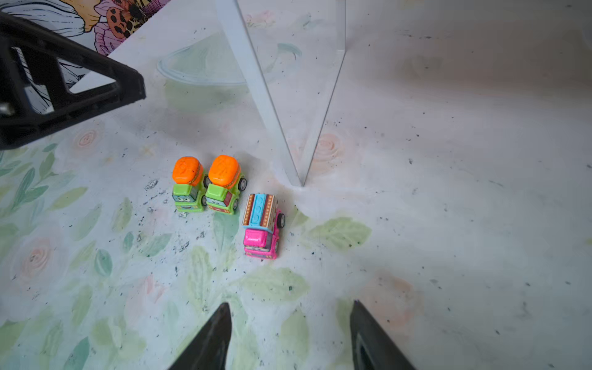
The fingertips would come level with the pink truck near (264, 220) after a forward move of 8 cm.
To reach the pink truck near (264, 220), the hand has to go left.
